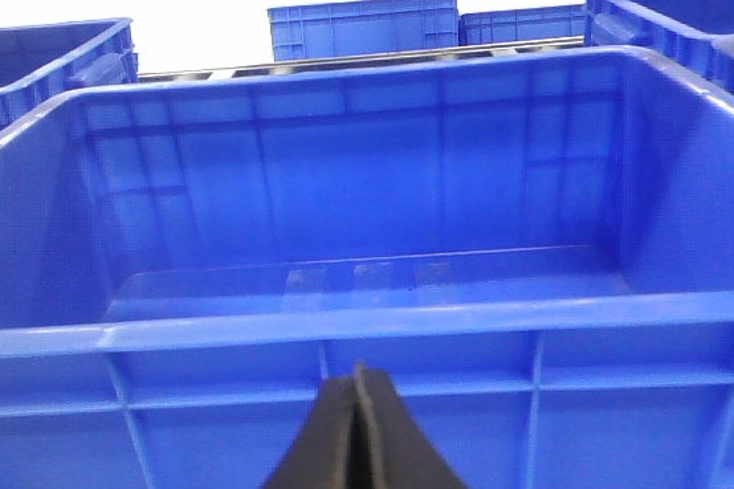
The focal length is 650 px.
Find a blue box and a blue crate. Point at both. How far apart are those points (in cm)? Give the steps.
Blue box: pixel (498, 27), depth ≈ 162.9 cm
Blue crate: pixel (318, 31), depth ≈ 139.3 cm
Offset in the image plane ≈ 44.6 cm
Depth offset = 162.9 − 139.3 = 23.6 cm
Straight-line distance = √(offset in the image plane² + depth offset²) = √(44.6² + 23.6²) = 50.5 cm
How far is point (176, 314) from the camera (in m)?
0.49
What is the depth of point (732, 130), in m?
0.33
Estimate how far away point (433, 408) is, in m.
0.21
